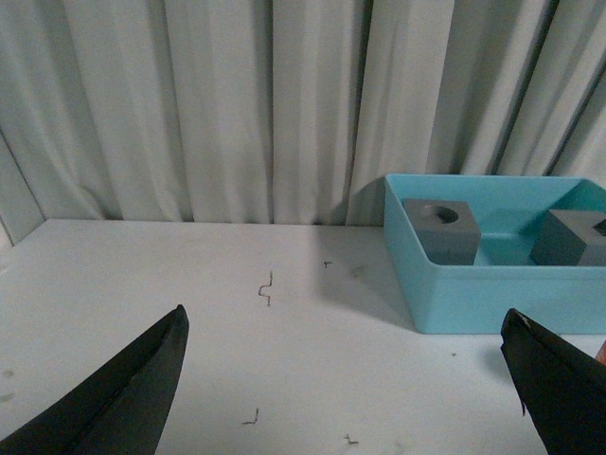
Left/right offset of the square hollow at (445, 225) with respect to the end effector? Roughly is fine.
Answer:
0.17 metres right
Please report the distance between the fingertips and the box at (453, 299). Roughly is fine.
Answer:
0.33 metres
how much further forward from the gripper tips to the square hollow at (445, 225)
Roughly is fine.
Answer:
0.34 metres
